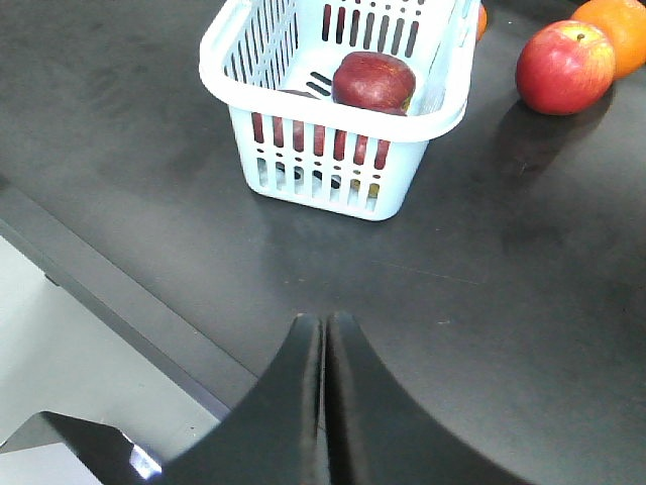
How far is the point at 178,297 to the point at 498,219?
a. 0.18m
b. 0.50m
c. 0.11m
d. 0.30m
d
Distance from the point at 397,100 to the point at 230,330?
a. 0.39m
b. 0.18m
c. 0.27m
c
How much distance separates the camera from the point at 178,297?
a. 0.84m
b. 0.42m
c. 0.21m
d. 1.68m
b
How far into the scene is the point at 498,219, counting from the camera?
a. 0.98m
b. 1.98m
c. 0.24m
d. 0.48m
d
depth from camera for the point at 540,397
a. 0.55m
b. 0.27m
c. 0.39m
c
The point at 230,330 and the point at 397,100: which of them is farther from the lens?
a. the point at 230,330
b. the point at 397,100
b
